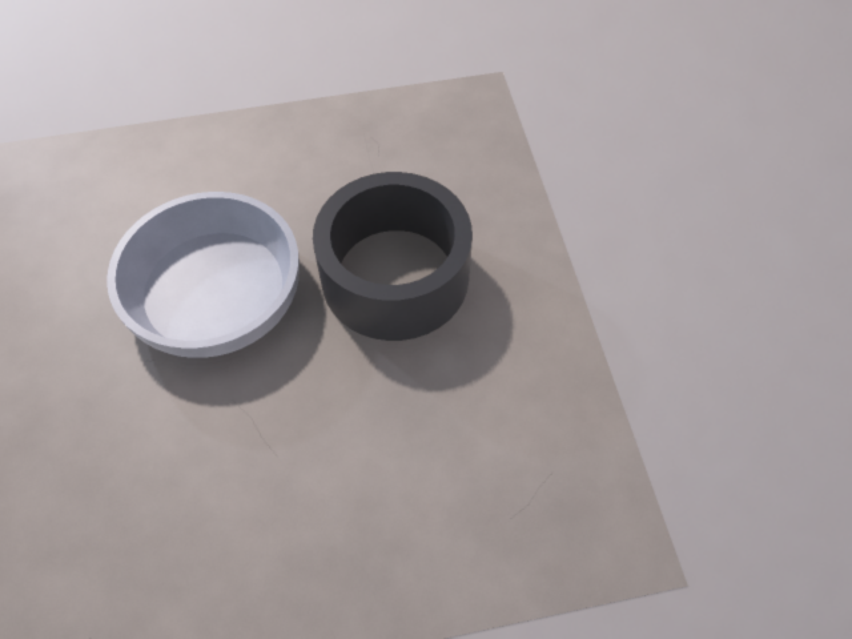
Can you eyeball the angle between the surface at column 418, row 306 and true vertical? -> 0°
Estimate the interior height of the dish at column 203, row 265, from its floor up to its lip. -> 2.6 cm
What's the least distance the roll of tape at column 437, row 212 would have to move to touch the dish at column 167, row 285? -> 1.1 cm
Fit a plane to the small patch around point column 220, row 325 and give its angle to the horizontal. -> 0°
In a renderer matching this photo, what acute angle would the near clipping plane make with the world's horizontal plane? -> 31°
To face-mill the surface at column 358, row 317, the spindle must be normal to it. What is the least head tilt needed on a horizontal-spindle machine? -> 0°
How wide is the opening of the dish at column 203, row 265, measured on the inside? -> 10.7 cm
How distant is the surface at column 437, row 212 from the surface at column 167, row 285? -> 18.2 cm
